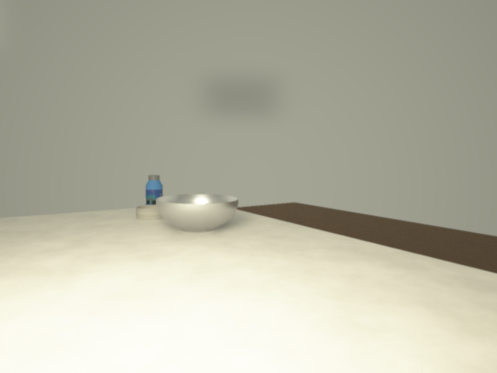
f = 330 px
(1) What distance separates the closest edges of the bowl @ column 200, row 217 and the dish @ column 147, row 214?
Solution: 0.062 m
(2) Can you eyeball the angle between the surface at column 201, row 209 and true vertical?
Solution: 8 deg
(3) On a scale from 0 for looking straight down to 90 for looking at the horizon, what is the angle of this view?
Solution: 85 deg
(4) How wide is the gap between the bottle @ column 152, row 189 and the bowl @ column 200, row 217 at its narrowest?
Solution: 0.192 m
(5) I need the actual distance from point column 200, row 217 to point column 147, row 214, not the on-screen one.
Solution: 0.214 m
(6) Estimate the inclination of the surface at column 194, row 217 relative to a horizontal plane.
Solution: 63 deg
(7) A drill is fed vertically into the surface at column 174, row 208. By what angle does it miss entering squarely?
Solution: 82 deg
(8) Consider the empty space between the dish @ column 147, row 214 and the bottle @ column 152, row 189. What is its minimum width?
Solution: 0.080 m
